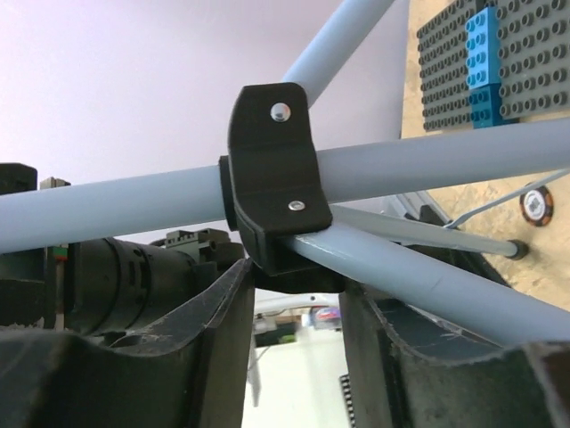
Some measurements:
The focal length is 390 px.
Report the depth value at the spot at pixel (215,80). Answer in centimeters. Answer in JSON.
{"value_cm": 62.0}
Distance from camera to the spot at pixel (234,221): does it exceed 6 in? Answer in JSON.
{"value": false}
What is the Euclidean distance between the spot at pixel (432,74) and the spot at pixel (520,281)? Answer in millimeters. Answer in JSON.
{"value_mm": 255}
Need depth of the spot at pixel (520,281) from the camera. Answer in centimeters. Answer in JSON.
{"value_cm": 37.1}
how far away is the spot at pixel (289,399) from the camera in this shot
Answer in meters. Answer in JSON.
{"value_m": 2.402}
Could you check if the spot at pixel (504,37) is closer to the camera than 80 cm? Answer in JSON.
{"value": true}
